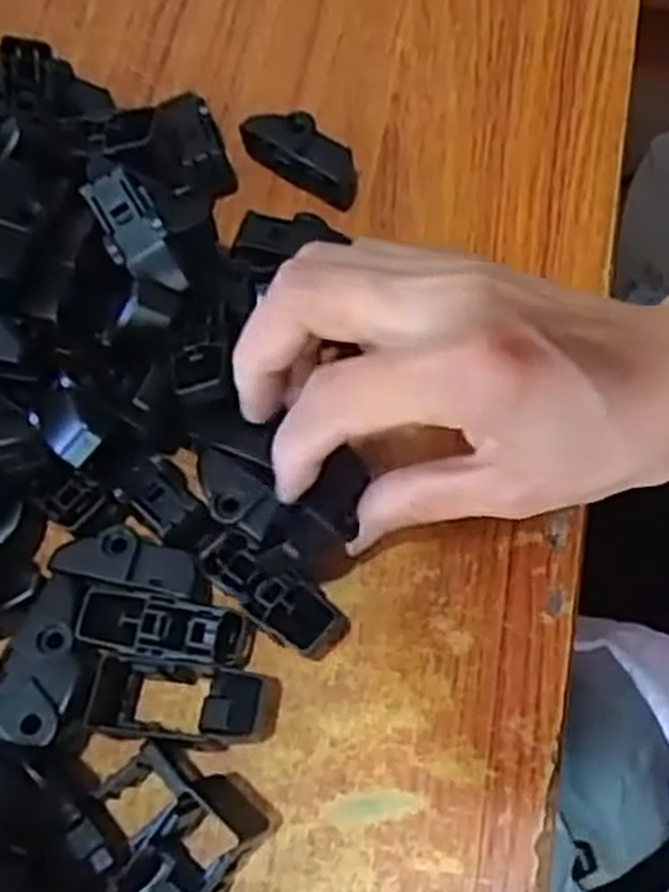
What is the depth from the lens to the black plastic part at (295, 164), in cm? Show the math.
Opposite edges: (242, 122), (357, 195)
Physical span across the line of sight ≈ 5.0 cm
Span in the image = √((357 - 242)² + (195 - 122)²) = 136 px
Focal length ≈ 960 px
Distance = focal length · physical span / span in the image = 960 · 5.0 / 136 = 35.3 cm
